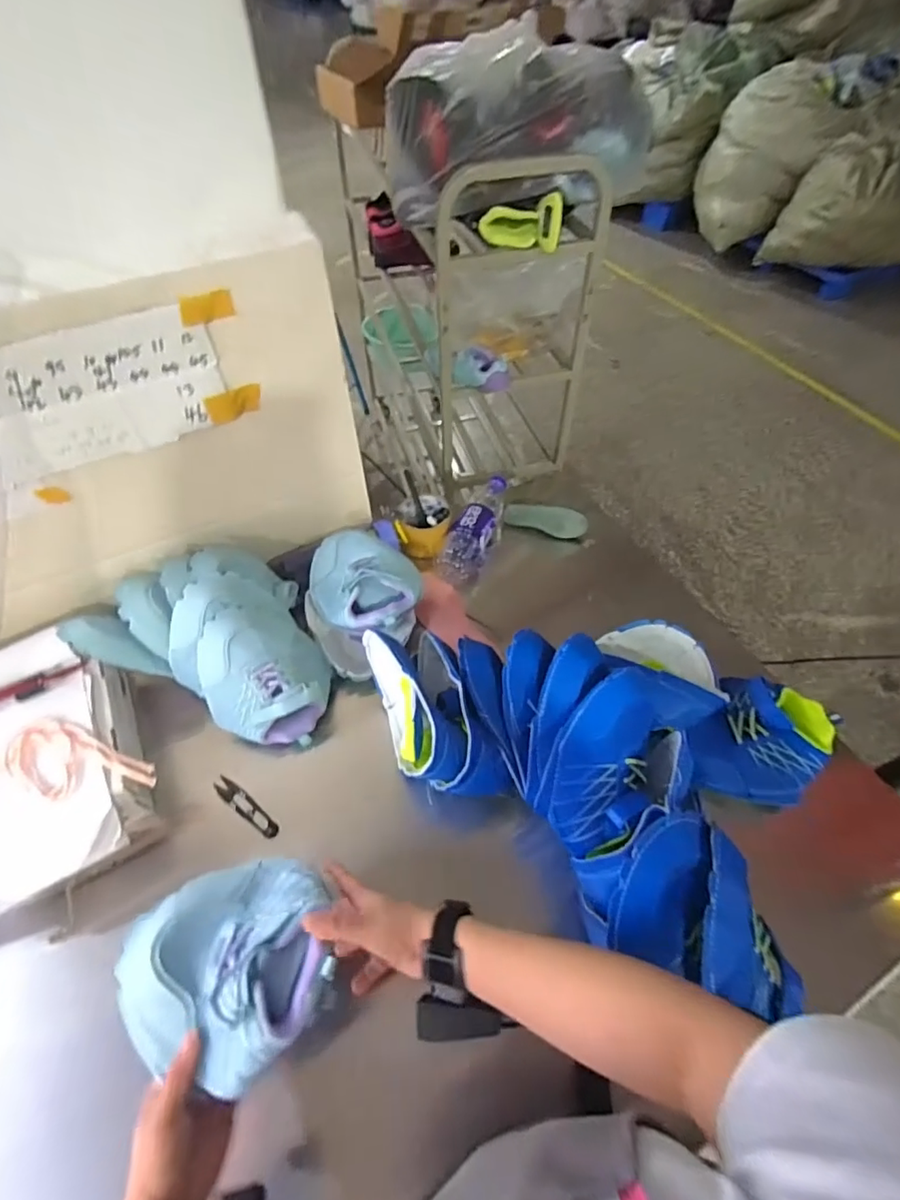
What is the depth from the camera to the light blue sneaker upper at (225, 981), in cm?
45.1
